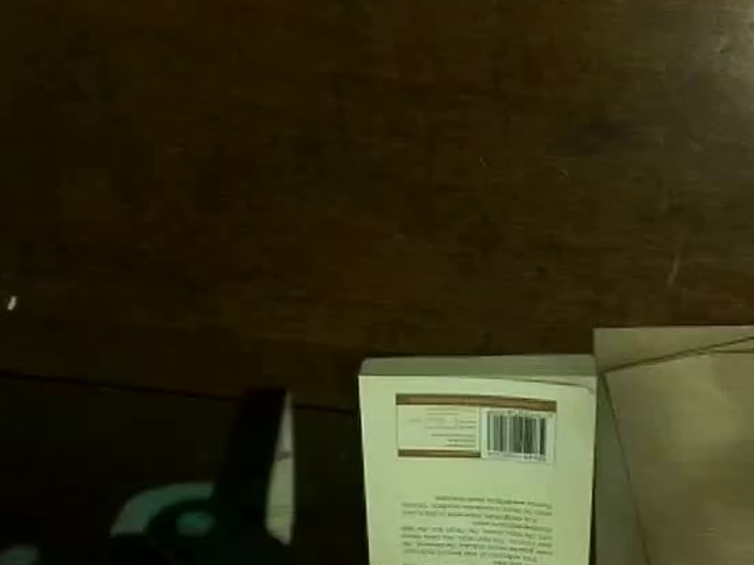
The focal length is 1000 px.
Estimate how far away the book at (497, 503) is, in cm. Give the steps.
Real size: about 12.5 cm
Edges: (365, 503), (592, 503)
Size in the image = 592 - 365 = 227 px
Depth = focal length * real size / size in the image = 1000 * 12.5 / 227 = 55.1 cm
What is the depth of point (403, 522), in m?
0.56
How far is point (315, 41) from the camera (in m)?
0.50
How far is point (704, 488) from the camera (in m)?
0.56
